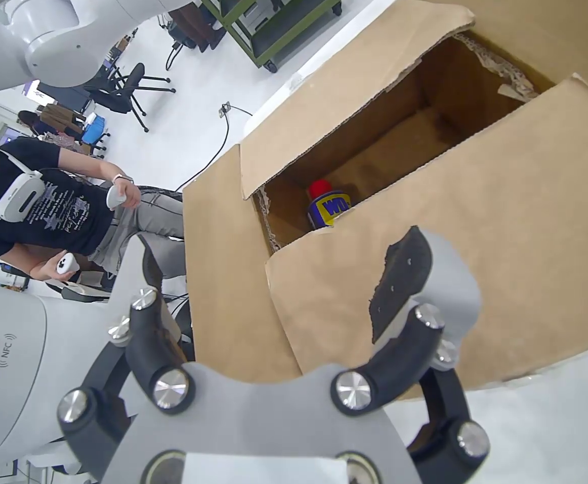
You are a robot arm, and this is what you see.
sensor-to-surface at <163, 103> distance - 2397 mm
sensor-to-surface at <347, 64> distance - 225 mm
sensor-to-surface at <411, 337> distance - 72 mm
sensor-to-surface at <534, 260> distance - 125 mm
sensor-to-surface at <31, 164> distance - 654 mm
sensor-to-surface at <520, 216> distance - 131 mm
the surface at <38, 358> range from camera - 253 mm
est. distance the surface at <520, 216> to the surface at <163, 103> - 3148 mm
